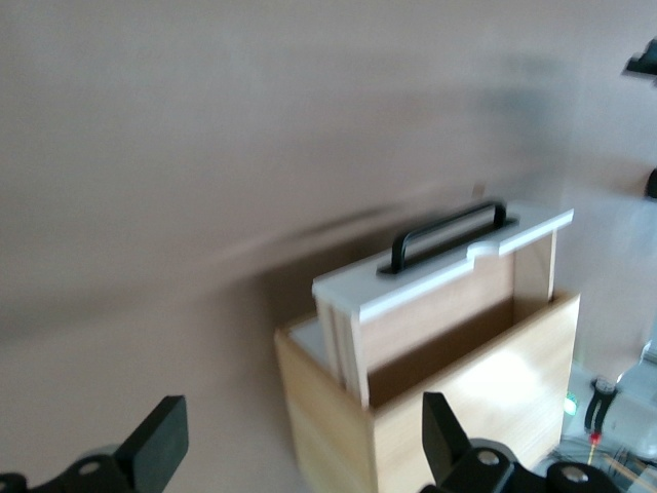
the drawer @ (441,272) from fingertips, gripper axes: 11.4cm right; 2.3cm up; 21.5cm forward
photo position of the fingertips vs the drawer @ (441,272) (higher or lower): lower
